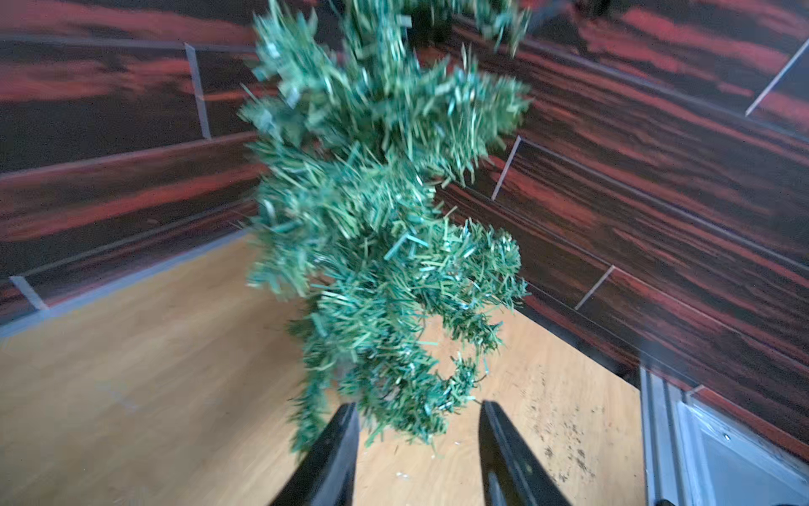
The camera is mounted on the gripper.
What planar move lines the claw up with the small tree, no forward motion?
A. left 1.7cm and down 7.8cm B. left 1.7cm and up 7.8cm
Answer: B.
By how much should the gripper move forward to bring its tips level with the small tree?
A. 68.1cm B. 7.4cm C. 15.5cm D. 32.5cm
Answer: B.
